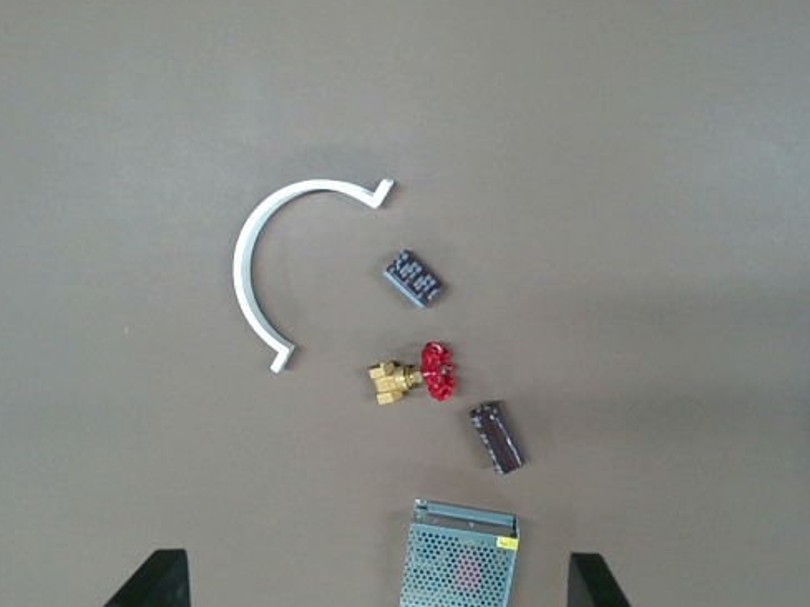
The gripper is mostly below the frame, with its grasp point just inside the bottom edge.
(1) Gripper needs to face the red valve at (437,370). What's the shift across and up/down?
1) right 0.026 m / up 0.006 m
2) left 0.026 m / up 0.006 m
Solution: 1) right 0.026 m / up 0.006 m
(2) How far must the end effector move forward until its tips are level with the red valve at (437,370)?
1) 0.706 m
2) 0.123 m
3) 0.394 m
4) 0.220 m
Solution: 3) 0.394 m
